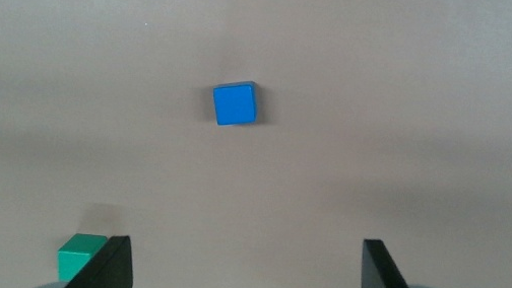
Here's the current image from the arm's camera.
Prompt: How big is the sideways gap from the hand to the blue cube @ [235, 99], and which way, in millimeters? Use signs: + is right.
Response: -39

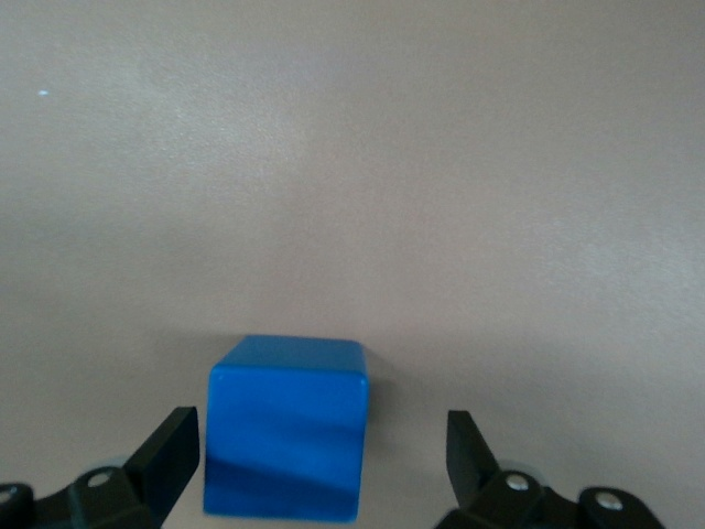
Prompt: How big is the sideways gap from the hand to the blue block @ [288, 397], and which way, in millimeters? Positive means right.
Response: -10

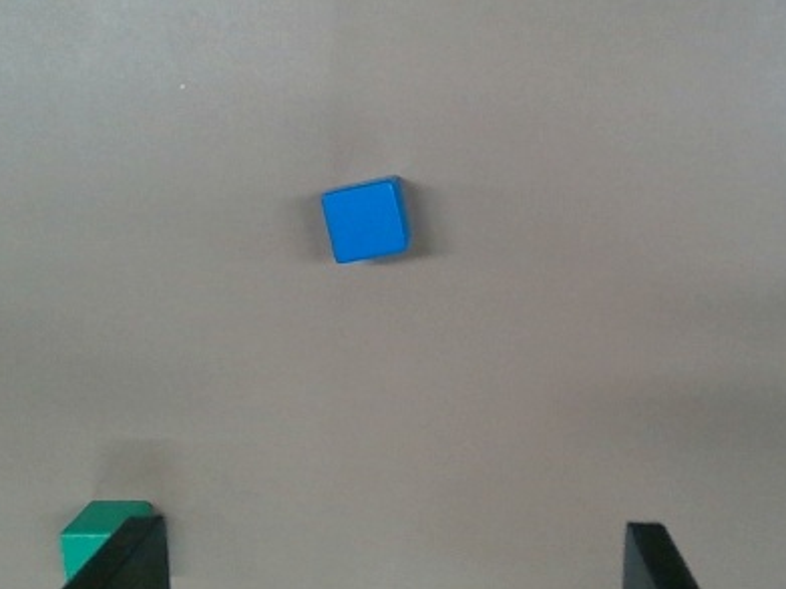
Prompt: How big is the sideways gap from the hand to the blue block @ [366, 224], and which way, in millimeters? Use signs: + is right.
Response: -45

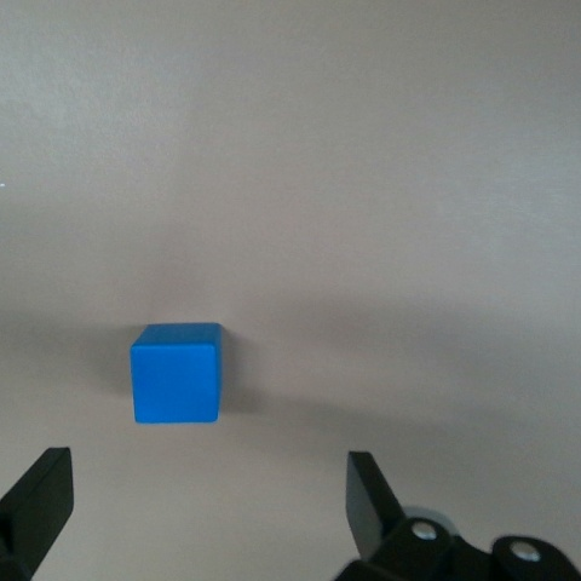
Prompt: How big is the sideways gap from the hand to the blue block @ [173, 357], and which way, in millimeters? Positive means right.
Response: -29

